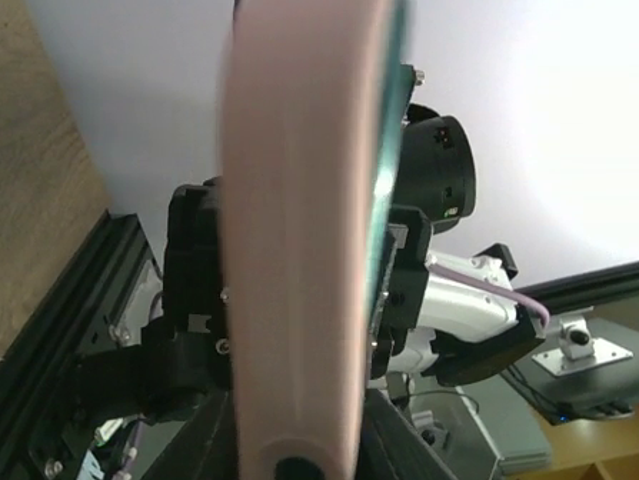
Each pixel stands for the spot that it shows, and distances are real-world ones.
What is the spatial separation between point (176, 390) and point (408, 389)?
55.0cm

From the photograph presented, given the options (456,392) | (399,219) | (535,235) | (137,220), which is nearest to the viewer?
(399,219)

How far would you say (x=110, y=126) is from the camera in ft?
2.335

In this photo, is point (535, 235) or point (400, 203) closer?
point (400, 203)

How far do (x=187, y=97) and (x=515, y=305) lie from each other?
0.467 meters

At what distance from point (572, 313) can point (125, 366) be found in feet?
2.245

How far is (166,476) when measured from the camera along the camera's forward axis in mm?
64

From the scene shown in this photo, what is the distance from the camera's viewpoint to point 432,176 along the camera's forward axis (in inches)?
11.29

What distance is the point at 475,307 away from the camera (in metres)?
0.455

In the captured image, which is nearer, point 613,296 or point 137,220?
point 137,220

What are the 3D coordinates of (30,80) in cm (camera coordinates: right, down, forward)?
(-30.5, -16.8, 56.7)

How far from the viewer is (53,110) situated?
604 millimetres

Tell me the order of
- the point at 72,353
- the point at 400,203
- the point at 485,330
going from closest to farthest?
the point at 400,203 < the point at 485,330 < the point at 72,353

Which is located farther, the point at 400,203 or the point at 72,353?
the point at 72,353

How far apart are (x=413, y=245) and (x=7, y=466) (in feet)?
1.172

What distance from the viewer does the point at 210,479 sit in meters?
0.068

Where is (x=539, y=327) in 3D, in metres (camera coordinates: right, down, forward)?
(0.184, 0.073, 0.479)

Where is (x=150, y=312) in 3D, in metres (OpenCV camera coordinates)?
(-0.225, 0.096, 0.741)

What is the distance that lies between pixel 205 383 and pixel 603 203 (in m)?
0.635

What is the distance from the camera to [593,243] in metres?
0.848

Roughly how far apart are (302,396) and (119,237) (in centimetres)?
68.9

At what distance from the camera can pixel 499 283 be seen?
0.478 meters

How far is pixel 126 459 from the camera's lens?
0.562 meters
